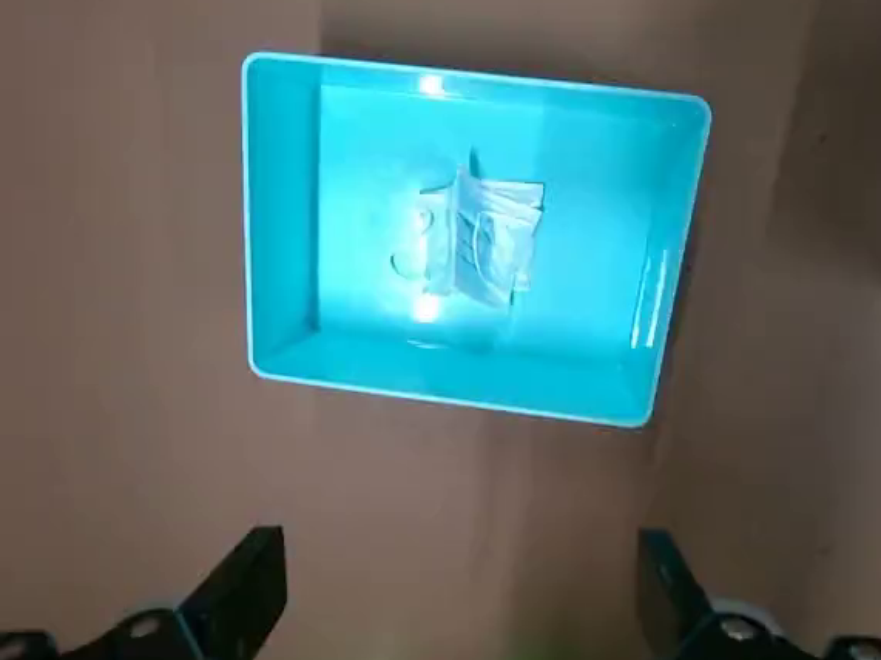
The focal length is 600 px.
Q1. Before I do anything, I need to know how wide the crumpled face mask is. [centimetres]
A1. Roughly 9.4 centimetres

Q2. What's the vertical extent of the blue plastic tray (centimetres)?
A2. Roughly 8.7 centimetres

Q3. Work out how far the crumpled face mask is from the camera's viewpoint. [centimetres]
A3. Roughly 51.5 centimetres

